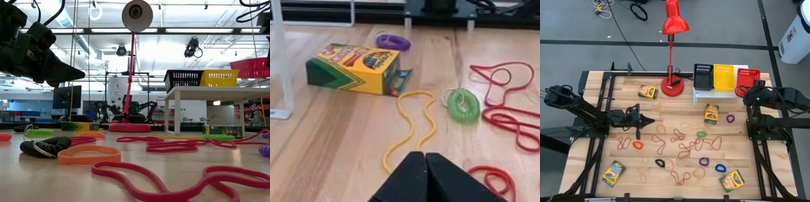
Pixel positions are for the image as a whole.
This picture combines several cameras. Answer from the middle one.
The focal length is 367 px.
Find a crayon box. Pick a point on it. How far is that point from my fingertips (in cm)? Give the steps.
Where the fingertips would meet: at (426, 172), depth ~ 11.0 cm
Crayon box: at (356, 69), depth ~ 41.6 cm
Ahead = object depth - fingertip depth = 41.6 - 11.0 = 30.6 cm
Right of the fingertips ~ -5.1 cm
Down from the fingertips ~ -6.3 cm
Distance = sqrt(ahead**2 + right**2 + down**2) = sqrt(30.6**2 + (-5.1)**2 + (-6.3)**2) = 31.7 cm
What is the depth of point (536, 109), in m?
0.391
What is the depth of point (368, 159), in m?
0.317
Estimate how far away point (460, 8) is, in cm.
64.9
